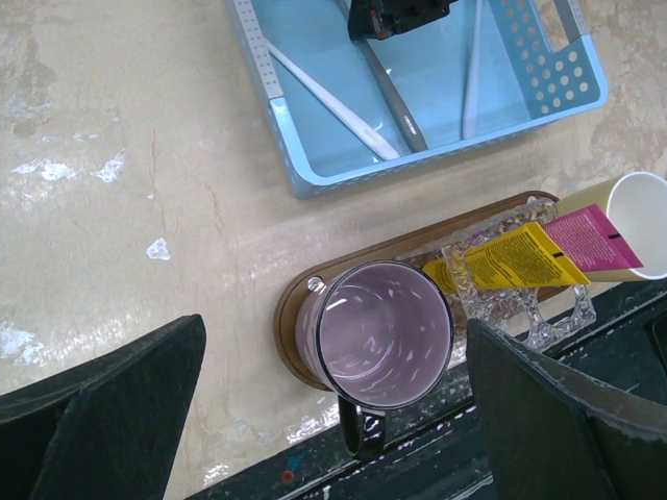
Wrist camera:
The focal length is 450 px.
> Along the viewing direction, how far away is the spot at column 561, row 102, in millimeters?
About 418 mm.
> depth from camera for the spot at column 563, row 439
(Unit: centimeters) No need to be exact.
8 cm, roughly.
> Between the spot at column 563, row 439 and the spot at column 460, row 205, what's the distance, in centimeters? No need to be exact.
roughly 36 cm
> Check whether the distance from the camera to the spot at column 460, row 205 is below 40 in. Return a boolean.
true
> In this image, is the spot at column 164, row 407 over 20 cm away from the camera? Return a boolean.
false
